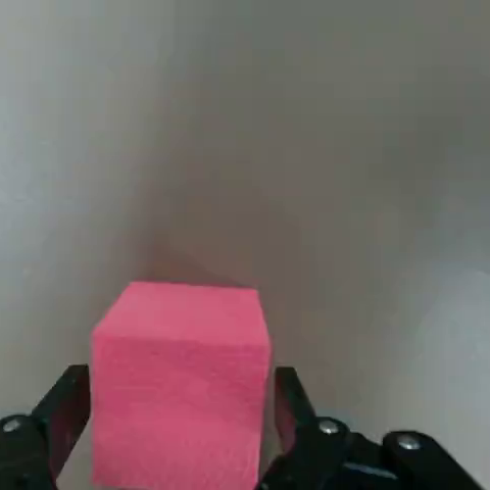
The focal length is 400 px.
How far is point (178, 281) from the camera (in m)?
0.18
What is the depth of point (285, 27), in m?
0.16
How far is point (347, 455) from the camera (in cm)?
9.1
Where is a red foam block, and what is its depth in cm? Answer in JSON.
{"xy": [181, 352], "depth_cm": 11.9}
